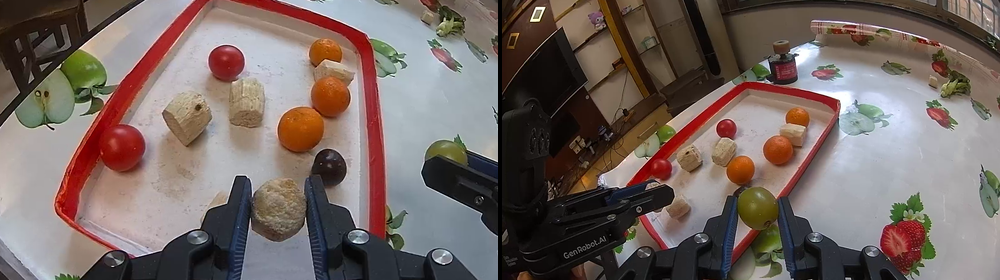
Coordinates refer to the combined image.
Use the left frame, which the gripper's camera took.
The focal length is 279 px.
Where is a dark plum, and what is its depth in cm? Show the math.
Location: (329, 166)
Edges: (315, 155), (343, 179)
Apparent size = √((343 - 315)² + (179 - 155)²) = 37 px
Physical size ≈ 2.8 cm
Depth = focal length × physical size / apparent size = 279 × 2.8 / 37 = 21.1 cm
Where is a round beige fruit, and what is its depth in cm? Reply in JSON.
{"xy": [279, 208], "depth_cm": 10.9}
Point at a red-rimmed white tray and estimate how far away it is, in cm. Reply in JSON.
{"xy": [373, 87], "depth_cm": 26.6}
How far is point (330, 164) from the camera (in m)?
0.198
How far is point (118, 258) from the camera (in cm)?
6.5
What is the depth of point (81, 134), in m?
0.178
